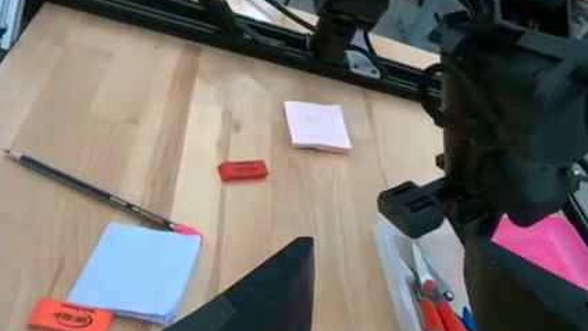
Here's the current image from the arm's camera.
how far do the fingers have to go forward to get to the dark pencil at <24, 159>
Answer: About 0.260 metres.
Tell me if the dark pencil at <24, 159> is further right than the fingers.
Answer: no
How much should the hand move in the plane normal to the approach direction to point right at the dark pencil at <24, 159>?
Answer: Left 0.282 metres, then down 0.064 metres.
